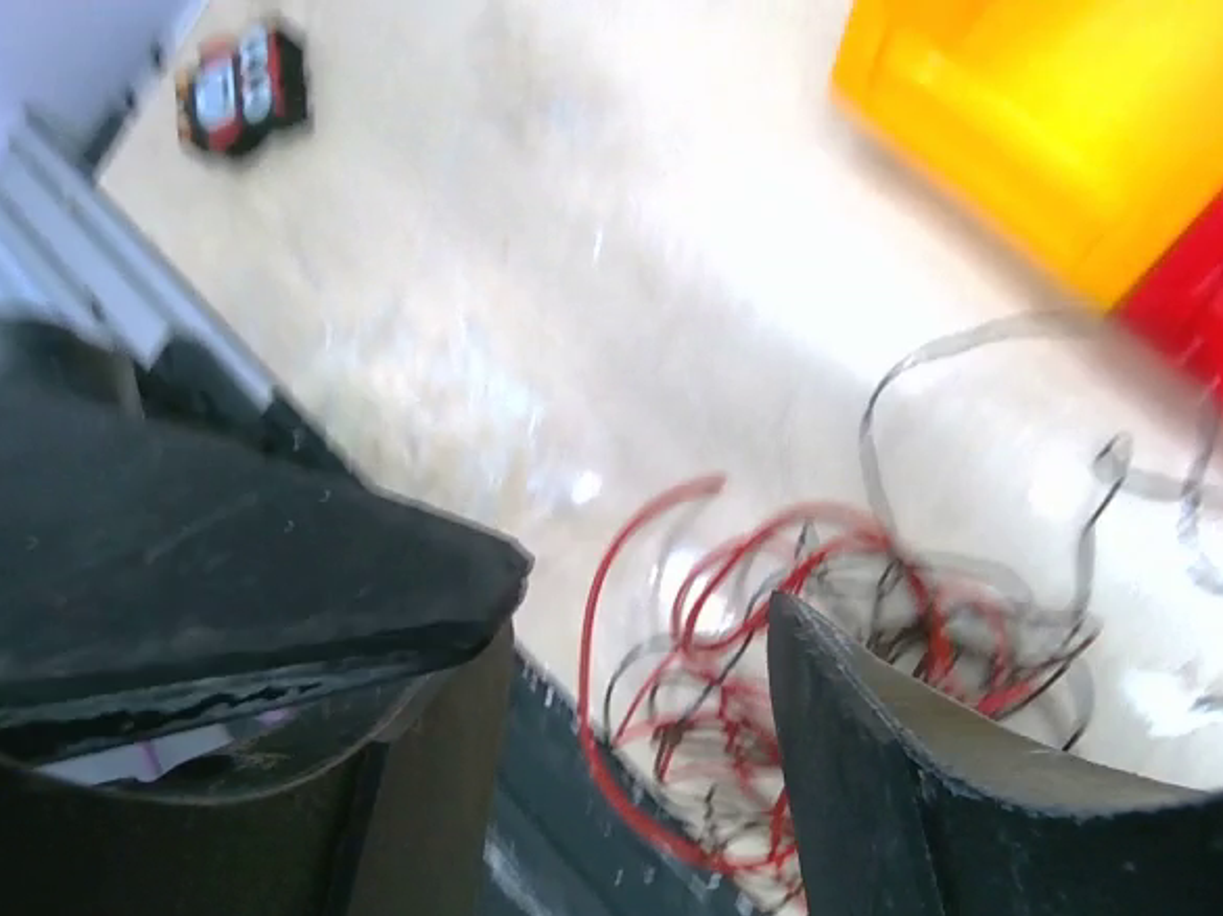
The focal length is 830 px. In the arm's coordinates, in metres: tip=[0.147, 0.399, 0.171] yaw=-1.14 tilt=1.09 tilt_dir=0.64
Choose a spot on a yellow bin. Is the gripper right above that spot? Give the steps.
Yellow bin: at (1090, 124)
Where the gripper would land: (636, 613)
Offset right in the image ≈ 0.103 m
Offset up in the image ≈ 0.165 m
Image right, in the arm's axes = (cos(yaw), sin(yaw)) = (cos(-1.14), sin(-1.14)) = (0.418, -0.909)
Image up, in the arm's axes = (-sin(yaw), cos(yaw)) = (0.909, 0.418)
Move = offset right × image right + offset up × image up = 0.103 × (0.418, -0.909) + 0.165 × (0.909, 0.418) = (0.193, -0.025) m
Goal = tip + move = (0.147, 0.399) + (0.193, -0.025) = (0.340, 0.374) m
Length of the move = √(0.193² + (-0.025)²) = 0.195 m
Lined up (within 0.02 m)? 0.195 ≥ 0.02, so no
